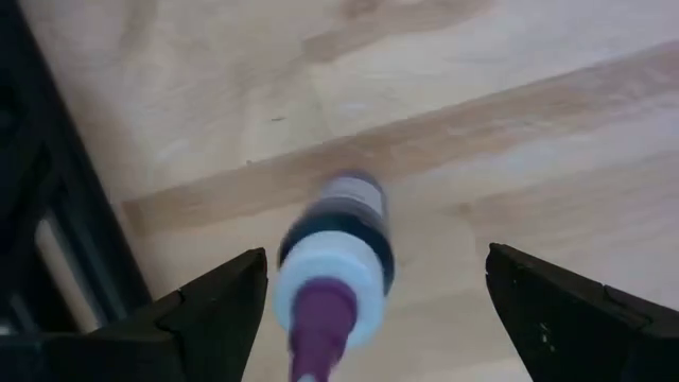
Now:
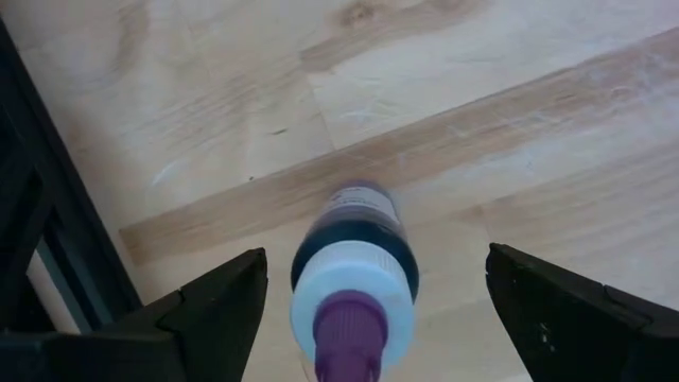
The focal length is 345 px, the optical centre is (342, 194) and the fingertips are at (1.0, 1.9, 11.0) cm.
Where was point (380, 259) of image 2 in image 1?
[358, 250]
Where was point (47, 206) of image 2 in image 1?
[54, 179]
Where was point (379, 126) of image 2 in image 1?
[375, 119]
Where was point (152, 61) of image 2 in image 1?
[160, 41]
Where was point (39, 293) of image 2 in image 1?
[47, 262]
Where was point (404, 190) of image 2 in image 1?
[395, 182]
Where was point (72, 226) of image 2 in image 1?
[78, 198]
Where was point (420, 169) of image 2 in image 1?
[412, 163]
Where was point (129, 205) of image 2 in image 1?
[133, 180]
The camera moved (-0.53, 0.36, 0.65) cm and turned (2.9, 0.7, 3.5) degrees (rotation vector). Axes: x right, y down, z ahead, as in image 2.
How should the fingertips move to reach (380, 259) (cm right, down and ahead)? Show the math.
Same point in image 1: (358, 250)
Lens distortion: small
With the camera's turn undone = (358, 250) rotated by (-2.9, -0.7, -3.5) degrees = (358, 267)
Parallax in x = 358 - 380 = -22 px
Pixels from centre = 358 - 342 = 16 px
Depth = (focal length * move right - pixels from centre * move ahead) / parallax = (345 * (-0.53) - 16 * 0.65) / (-22) = (-182.85 - 10.4) / (-22) = -193.25 / (-22) = 8.8 cm
Right of the camera = (x - centre x) * depth / focal length = (380 - 342) * 8.8 / 345 = 1.0 cm
Down from the camera = (y - centre y) * depth / focal length = (259 - 194) * 8.8 / 345 = 1.7 cm
From the fingertips = (right, down, depth) - fingertips = (1.0, 1.7, 8.8) - (1.0, 1.9, 11.0) = (0.0, -0.2, -2.2) cm
Between the fingers? yes
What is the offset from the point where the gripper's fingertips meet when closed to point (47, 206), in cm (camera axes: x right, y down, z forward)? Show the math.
Same point in image 1: (54, 179)
Lens distortion: small
With the camera's turn undone = (54, 179) rotated by (-2.9, -0.7, -3.5) degrees = (47, 214)
Parallax in y = 214 - 206 = 8 px, too small to triangulate
Depth: about 16.5 cm
Right of the camera: about -14.3 cm
Down from the camera: about 0.6 cm
From the fingertips = (right, down, depth) - fingertips = (-14.3, 0.6, 16.5) - (1.0, 1.9, 11.0) = (-15.3, -1.3, 5.5) cm
Between the fingers? no
